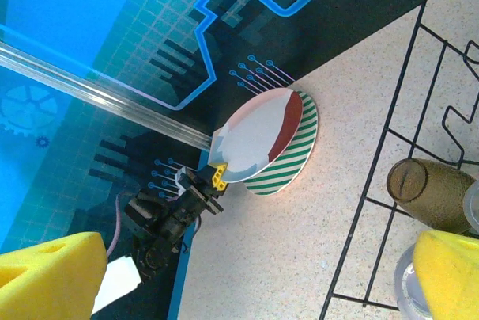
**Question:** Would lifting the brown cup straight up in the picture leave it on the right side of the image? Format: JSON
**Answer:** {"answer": "yes"}

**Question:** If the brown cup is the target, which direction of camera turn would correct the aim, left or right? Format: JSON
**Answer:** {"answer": "right"}

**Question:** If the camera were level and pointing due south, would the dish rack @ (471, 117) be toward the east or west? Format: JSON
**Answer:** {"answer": "west"}

